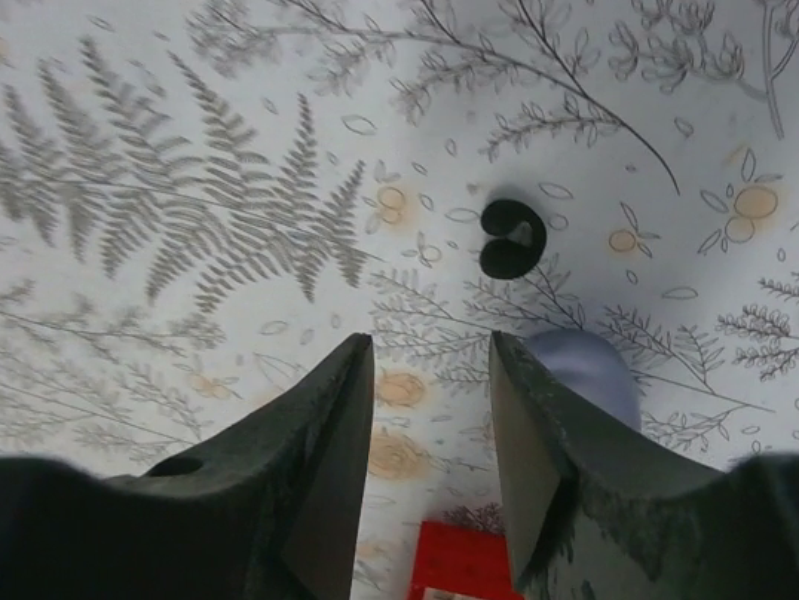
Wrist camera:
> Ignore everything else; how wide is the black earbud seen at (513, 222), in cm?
The true width of the black earbud seen at (513, 222) is 1.7 centimeters.
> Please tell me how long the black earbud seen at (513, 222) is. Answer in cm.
At full length, the black earbud seen at (513, 222) measures close to 2.5 centimeters.
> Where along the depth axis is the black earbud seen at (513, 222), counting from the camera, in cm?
Measured from the camera, the black earbud seen at (513, 222) is 20.9 centimeters away.
